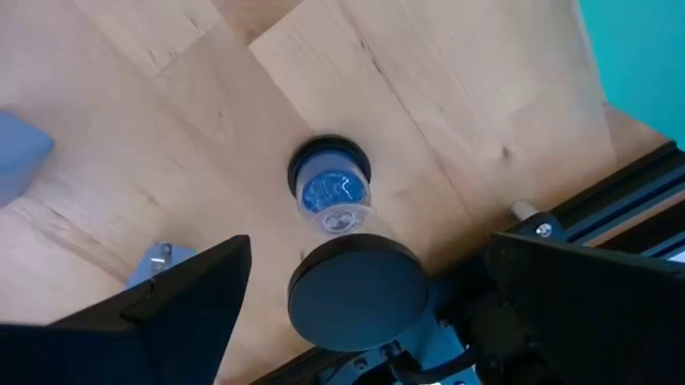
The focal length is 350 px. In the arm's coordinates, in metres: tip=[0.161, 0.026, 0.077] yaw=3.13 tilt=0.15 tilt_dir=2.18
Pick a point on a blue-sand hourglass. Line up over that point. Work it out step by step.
Blue-sand hourglass: at (333, 198)
Spot straight below the gripper: (374, 250)
Error right in the picture ≈ -0.009 m
Error up in the picture ≈ -0.013 m, ignoring height (the point only appears above the landing spot because of the viewpoint)
Picture right, in the arm's axes = (cos(yaw), sin(yaw)) = (cos(3.13), sin(3.13)) = (-1.000, 0.012)
Picture up, in the arm's axes = (-sin(yaw), cos(yaw)) = (-0.012, -1.000)
Move = error right × picture right + error up × picture up = -0.009 × (-1.000, 0.012) + (-0.013) × (-0.012, -1.000) = (0.009, 0.013) m
Goal = tip + move = (0.161, 0.026) + (0.009, 0.013) = (0.170, 0.039) m
Length of the move = √(0.009² + 0.013²) = 0.016 m
Lined up before moving (within 0.02 m)? 0.016 < 0.02, so yes
